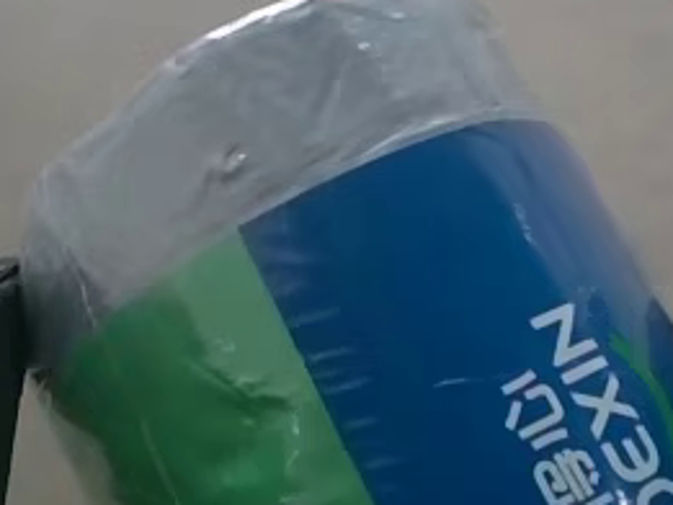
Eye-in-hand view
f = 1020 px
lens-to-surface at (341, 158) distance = 8.2 cm.
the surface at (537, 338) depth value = 7.6 cm.
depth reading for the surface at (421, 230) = 7.9 cm.
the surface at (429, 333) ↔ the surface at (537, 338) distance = 0.8 cm.
